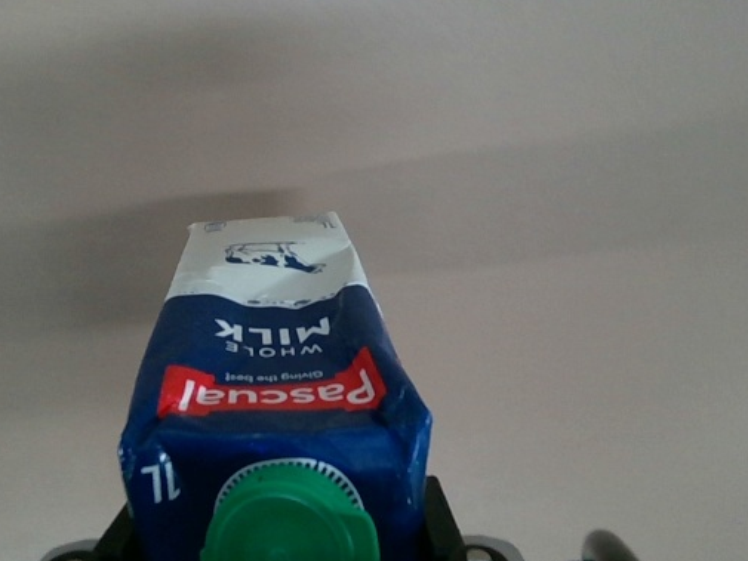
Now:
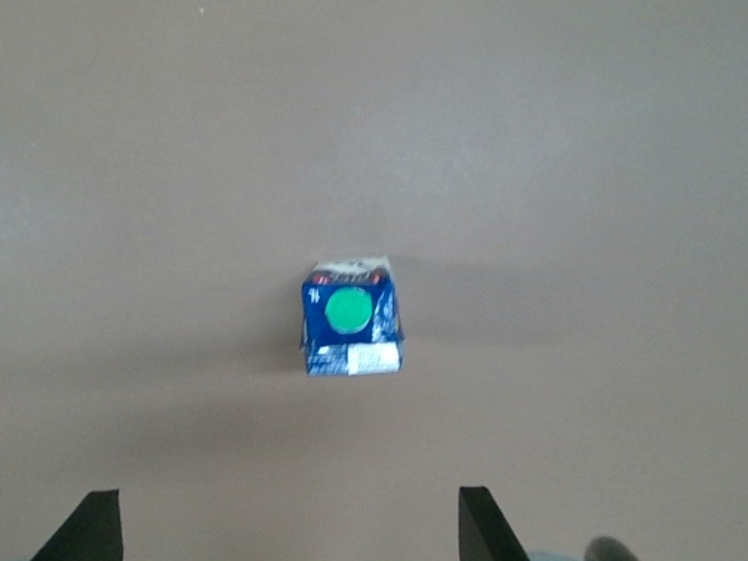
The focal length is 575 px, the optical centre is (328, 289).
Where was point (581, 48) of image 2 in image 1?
out of view
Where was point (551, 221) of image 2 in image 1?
[648, 136]
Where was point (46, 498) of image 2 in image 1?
out of view
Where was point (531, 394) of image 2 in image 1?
[577, 375]
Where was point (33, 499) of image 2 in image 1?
out of view
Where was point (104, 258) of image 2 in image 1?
out of view
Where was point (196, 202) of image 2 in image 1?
[43, 126]
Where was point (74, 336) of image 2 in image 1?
out of view
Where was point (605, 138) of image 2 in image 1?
out of view
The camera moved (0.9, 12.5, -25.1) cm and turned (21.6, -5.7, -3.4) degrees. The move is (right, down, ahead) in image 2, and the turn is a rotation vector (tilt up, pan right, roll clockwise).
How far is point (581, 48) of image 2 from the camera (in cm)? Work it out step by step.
Same point in image 1: out of view, so can't triangulate
Estimated depth ~ 59.0 cm
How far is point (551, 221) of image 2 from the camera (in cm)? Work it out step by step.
Same point in image 1: (648, 136)
Lens distortion: small
With the camera's turn undone = (648, 136) rotated by (-21.6, 5.7, 3.4) degrees = (722, 376)
Parallax in x = 722 - 551 = 171 px
Pixels from centre = 722 - 328 = 394 px
Depth = (focal length * move right - pixels from centre * move ahead) / parallax = (575 * 0.9 - 394 * (-25.1)) / 171 = (517.5 - (-9889.4)) / 171 = 10406.9 / 171 = 60.9 cm
